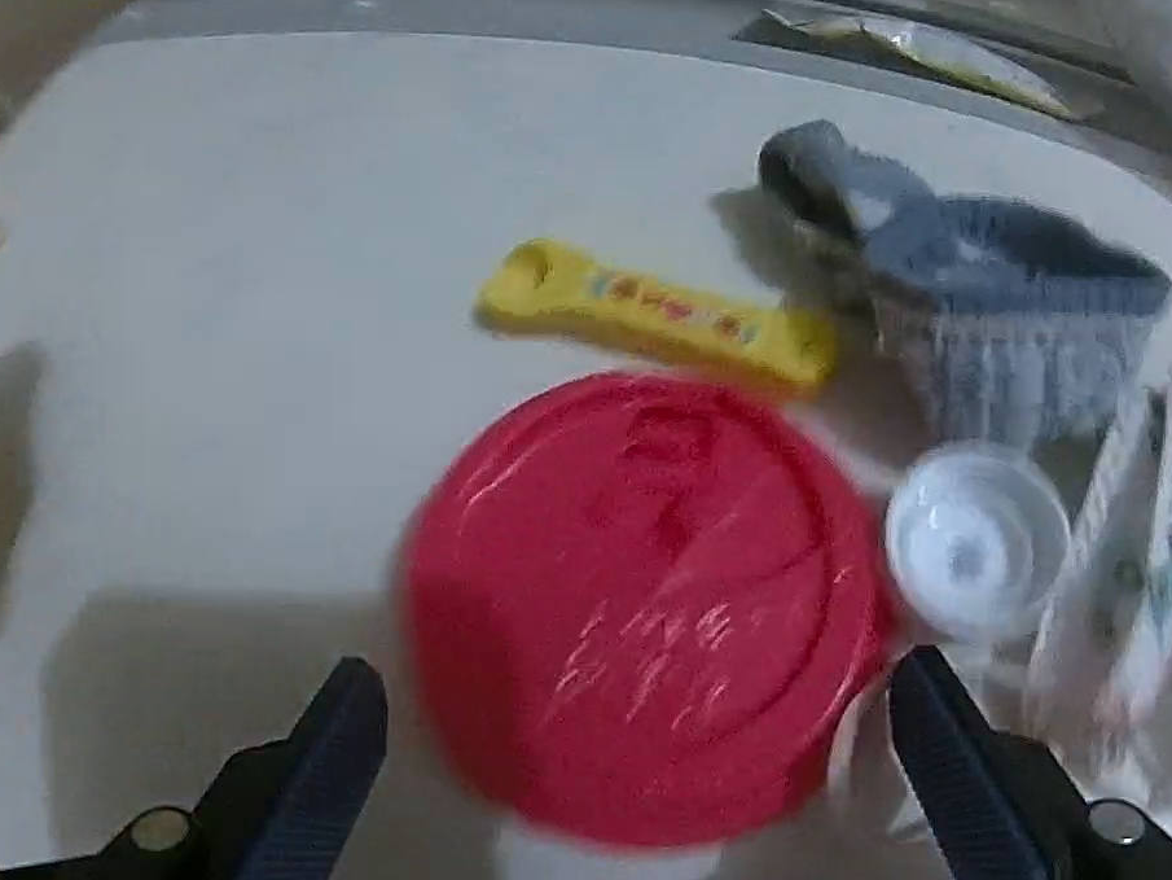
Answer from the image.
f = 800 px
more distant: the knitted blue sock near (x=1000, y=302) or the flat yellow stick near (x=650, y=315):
The flat yellow stick.
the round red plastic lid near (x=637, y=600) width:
8 centimeters.
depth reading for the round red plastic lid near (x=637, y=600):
13 centimeters.
